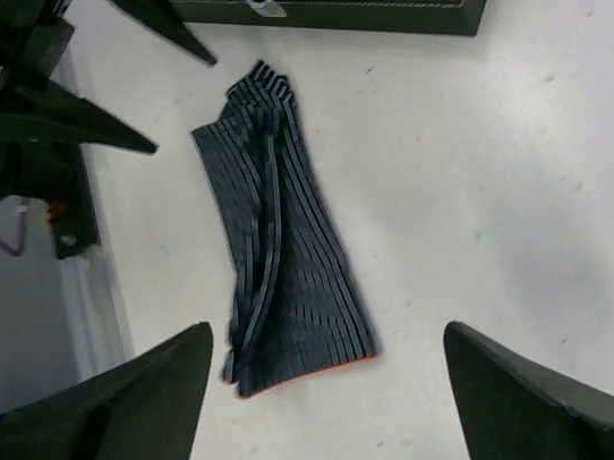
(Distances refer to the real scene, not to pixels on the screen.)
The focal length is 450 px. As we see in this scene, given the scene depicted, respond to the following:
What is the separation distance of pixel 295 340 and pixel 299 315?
0.81 inches

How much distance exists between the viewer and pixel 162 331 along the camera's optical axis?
0.46 m

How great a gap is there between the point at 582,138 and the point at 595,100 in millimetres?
25

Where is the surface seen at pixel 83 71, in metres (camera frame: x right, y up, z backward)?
(-0.275, 0.194, -0.564)

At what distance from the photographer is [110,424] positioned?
7.7 cm

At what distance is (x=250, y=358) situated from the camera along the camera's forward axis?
36.5 cm

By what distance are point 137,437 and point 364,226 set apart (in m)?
0.28

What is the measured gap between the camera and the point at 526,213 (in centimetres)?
28.6

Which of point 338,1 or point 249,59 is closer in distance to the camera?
point 338,1

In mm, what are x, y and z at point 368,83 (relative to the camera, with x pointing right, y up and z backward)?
(49, 117, -356)

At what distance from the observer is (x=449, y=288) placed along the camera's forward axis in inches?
12.16

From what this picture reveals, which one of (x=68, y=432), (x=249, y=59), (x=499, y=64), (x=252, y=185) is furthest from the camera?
(x=249, y=59)

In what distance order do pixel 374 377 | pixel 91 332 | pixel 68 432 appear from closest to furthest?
pixel 68 432 → pixel 374 377 → pixel 91 332

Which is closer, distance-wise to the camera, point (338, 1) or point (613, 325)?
point (613, 325)

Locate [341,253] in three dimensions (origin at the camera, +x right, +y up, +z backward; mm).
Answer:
(28, -19, -353)

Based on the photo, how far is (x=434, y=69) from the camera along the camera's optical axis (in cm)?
32.8

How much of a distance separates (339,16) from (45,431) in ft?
1.15

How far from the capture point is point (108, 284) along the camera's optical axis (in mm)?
505

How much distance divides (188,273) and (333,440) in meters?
0.21

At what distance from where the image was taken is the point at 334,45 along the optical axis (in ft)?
1.23

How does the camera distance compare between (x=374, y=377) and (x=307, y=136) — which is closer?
(x=374, y=377)

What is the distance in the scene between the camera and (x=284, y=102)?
0.39 metres

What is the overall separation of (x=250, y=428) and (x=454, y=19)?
1.193ft
